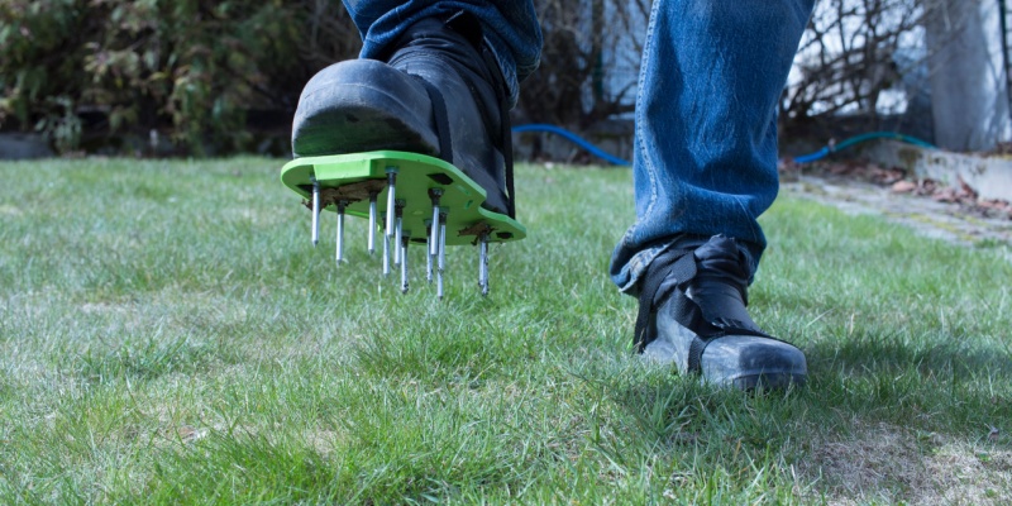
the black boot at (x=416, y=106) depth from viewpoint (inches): 43.4
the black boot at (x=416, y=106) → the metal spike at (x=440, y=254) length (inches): 4.7
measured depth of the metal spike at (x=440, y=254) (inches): 43.9
